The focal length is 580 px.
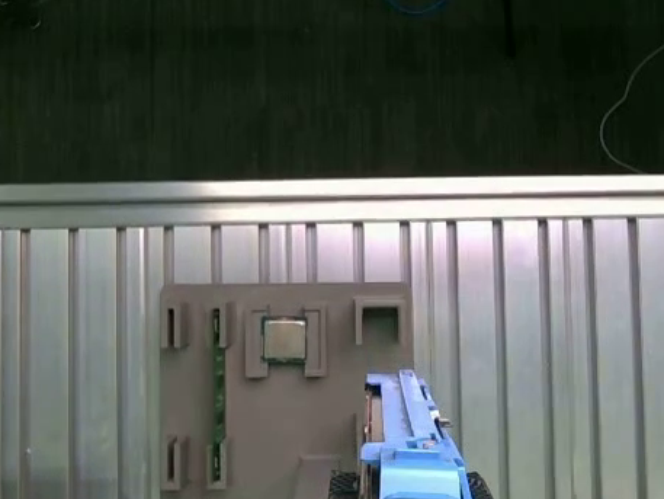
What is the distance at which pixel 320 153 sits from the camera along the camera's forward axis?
51.66 inches

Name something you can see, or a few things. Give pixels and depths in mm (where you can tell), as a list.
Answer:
- grey fixture [204,377]: 477 mm
- disk [398,426]
- chip [285,339]: 465 mm

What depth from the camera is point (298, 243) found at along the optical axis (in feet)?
1.603

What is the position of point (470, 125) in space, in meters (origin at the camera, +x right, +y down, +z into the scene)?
(0.318, -0.284, 1.304)

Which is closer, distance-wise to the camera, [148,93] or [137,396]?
[137,396]

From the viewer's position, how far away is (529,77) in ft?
4.283

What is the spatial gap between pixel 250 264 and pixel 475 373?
0.692ft

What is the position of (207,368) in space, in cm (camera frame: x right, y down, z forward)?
(-10.1, 9.7, 47.8)

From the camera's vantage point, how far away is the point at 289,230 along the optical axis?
0.490 metres

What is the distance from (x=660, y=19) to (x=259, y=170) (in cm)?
101.7

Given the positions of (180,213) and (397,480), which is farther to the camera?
(180,213)

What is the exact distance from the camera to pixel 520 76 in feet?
4.285

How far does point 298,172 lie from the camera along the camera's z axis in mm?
1313

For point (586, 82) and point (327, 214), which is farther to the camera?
point (586, 82)

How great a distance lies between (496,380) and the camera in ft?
1.566

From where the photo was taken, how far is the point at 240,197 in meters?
0.492

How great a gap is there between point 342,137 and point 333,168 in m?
0.073

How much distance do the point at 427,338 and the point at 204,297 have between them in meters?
0.189
